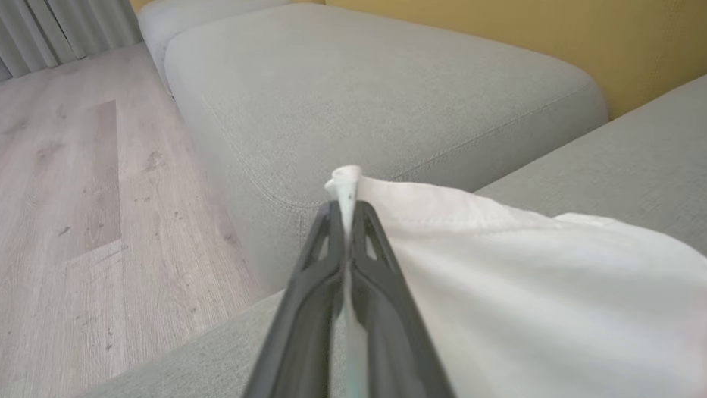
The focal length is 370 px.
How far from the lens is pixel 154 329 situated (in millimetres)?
691

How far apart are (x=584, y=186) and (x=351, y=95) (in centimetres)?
32.2

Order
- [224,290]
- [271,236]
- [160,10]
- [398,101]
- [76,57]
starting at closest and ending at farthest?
[271,236]
[398,101]
[224,290]
[160,10]
[76,57]

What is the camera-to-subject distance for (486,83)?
0.52 m

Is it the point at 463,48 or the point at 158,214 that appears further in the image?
the point at 158,214

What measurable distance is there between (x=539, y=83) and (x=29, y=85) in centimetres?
296.9

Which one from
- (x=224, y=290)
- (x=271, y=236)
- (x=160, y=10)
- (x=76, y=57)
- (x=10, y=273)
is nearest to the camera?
(x=271, y=236)

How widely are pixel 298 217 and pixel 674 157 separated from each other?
348 mm

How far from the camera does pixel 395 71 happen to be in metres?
0.56

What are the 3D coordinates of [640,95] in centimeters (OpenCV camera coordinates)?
(45.0, -16.2, 56.9)

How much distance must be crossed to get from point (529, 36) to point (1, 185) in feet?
5.51

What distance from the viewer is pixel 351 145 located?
0.44 metres

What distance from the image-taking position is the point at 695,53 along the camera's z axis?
0.53 meters

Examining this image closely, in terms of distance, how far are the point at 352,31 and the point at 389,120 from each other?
0.42m

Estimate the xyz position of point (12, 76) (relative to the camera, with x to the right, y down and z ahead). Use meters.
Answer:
(-2.453, -0.881, 2.477)

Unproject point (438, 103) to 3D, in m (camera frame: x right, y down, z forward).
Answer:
(0.111, -0.126, 0.485)

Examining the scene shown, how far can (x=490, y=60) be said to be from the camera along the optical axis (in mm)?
575

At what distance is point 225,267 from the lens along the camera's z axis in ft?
2.60

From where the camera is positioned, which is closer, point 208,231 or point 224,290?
point 224,290

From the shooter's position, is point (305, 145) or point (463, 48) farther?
point (463, 48)

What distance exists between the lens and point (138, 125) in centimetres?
146.4

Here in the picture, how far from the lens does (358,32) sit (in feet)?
2.53

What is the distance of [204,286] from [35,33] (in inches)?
113.29
